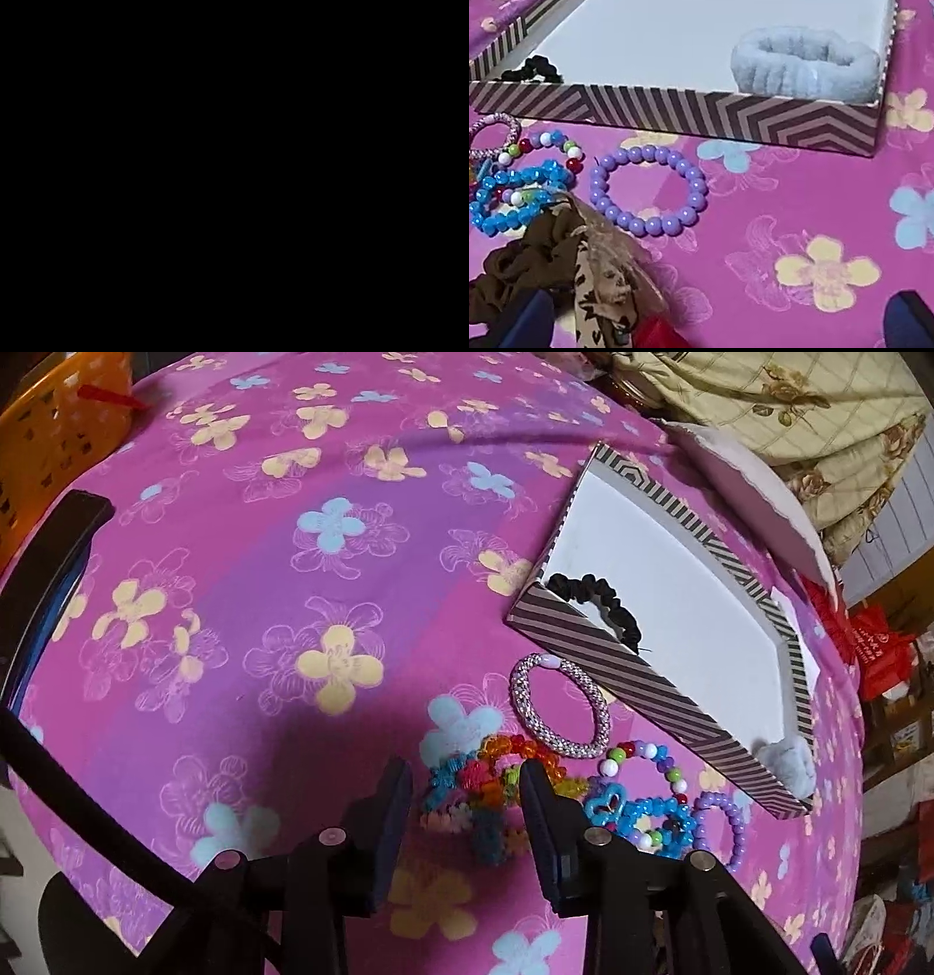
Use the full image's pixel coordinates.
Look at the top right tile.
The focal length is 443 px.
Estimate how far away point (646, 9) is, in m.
0.408
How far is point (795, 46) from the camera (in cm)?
24.1
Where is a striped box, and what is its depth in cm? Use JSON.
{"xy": [735, 118], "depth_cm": 24.5}
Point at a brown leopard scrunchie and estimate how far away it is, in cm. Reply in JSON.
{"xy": [562, 269], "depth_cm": 18.5}
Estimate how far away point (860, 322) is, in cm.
17.4
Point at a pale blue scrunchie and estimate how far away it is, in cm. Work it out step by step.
Location: (806, 63)
Opposite edges: (731, 57), (882, 71)
Span in pixels = sqrt((882 - 731)^2 + (71 - 57)^2) = 152 px
Actual span ≈ 8.2 cm
Depth = focal length * actual span / span in pixels = 443 * 8.2 / 152 = 23.9 cm
